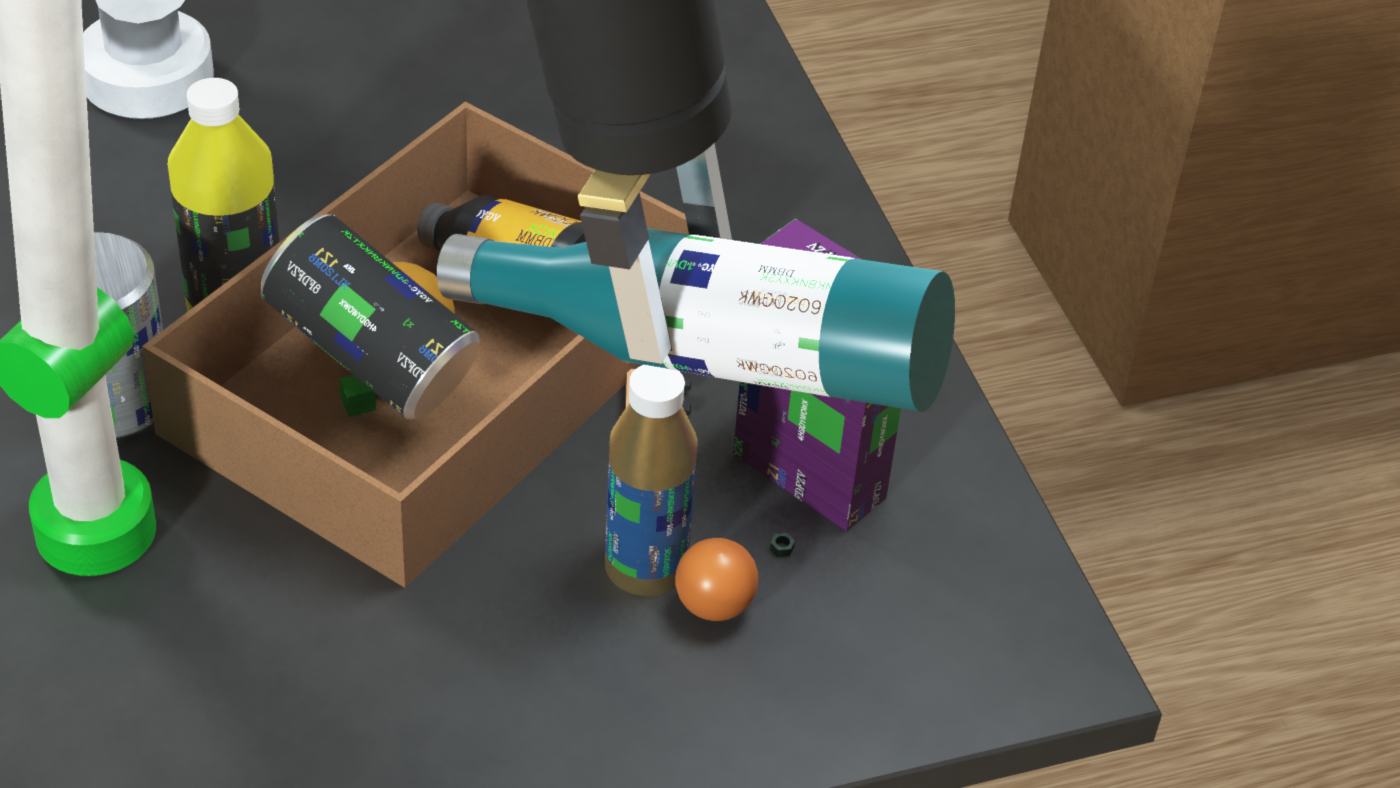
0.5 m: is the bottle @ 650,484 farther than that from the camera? Yes
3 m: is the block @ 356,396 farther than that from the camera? No
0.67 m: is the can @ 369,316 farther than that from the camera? Yes
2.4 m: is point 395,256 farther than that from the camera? No
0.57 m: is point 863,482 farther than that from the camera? Yes
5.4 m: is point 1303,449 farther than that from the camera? No
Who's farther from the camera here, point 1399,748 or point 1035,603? Point 1399,748 lies farther out.
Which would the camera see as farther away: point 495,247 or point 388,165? Point 388,165, I'd say.
